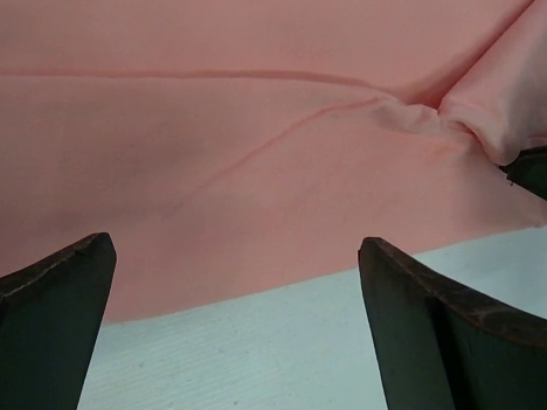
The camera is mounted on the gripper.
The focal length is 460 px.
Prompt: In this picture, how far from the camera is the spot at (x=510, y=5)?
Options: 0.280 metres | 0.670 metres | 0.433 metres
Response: 0.280 metres

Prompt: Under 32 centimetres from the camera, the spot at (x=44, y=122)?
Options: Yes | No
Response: Yes

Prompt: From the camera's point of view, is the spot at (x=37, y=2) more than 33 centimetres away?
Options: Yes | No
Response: No

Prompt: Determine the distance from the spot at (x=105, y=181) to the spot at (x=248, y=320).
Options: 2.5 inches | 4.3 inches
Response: 4.3 inches

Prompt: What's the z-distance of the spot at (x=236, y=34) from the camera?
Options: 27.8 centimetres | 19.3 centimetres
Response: 19.3 centimetres

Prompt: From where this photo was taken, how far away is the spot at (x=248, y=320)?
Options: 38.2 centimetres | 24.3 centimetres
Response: 24.3 centimetres

